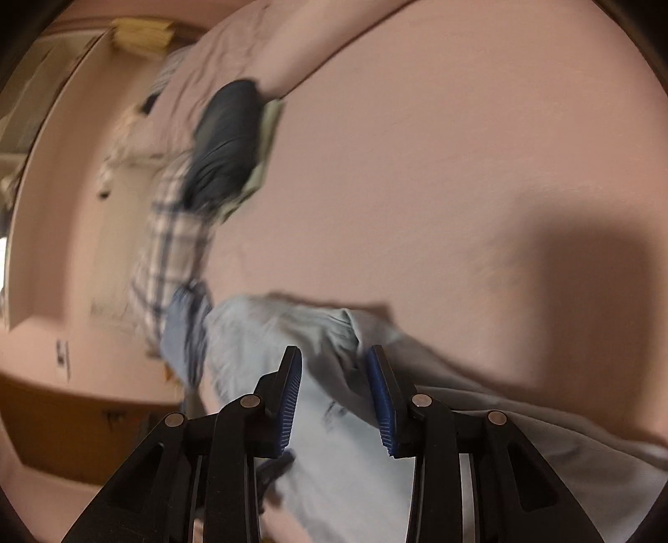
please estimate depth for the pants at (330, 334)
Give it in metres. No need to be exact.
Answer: Roughly 0.16 metres
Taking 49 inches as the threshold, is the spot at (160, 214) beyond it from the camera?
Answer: No
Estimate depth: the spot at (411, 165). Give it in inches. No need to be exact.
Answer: Roughly 6 inches
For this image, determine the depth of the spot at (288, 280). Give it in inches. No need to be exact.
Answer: Roughly 9 inches
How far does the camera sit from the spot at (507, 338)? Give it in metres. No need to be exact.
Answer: Roughly 0.09 metres
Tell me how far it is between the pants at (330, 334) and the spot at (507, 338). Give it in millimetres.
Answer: Roughly 105 millimetres
